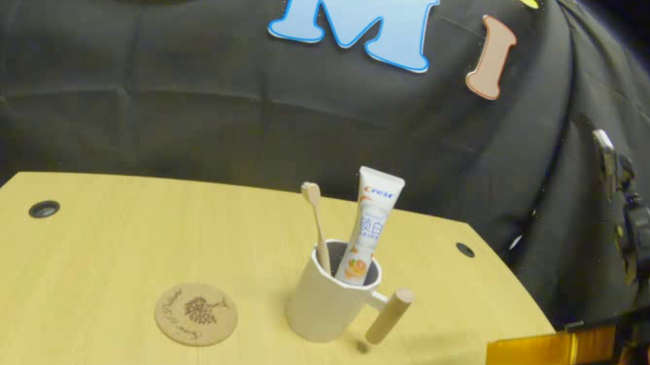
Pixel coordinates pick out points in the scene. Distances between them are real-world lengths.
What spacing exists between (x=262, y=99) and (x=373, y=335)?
0.544 metres

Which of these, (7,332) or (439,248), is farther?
(439,248)

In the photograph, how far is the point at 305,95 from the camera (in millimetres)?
650

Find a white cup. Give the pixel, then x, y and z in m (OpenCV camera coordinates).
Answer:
(321, 310), at (0.001, 0.161, 0.324)

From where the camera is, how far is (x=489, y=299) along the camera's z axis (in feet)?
1.867

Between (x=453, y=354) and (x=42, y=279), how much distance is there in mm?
634

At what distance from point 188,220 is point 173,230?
0.133 feet

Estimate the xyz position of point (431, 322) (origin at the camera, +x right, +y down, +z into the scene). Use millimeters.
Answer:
(192, 242, 447)

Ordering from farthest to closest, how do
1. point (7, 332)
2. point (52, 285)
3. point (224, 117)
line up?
point (224, 117) → point (52, 285) → point (7, 332)

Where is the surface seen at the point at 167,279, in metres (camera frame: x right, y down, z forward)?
(-0.216, 0.149, 0.369)

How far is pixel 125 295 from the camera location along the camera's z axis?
314 millimetres

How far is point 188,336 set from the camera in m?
0.293

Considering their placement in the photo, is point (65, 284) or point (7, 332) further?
point (65, 284)

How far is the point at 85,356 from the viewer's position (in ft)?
0.683

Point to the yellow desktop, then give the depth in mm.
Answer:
(49, 362), 176 mm

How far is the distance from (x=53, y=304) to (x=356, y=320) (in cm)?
42.4

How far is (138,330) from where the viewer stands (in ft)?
0.903

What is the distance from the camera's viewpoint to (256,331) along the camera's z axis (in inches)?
13.42

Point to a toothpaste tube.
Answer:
(372, 222)

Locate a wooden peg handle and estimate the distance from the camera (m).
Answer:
(390, 315), 0.309 m

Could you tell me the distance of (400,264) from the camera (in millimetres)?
574

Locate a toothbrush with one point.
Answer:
(317, 222)

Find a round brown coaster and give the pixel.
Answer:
(195, 314)
